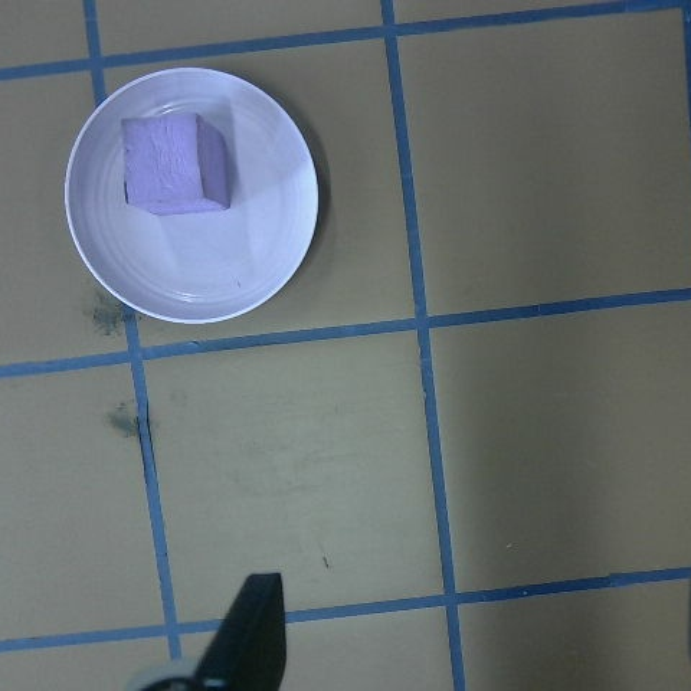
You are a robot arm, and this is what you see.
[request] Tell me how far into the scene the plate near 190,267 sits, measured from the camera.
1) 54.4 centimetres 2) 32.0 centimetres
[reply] 1
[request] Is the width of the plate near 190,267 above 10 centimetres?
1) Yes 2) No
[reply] 1
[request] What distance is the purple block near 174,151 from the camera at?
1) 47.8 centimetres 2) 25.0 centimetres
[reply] 1
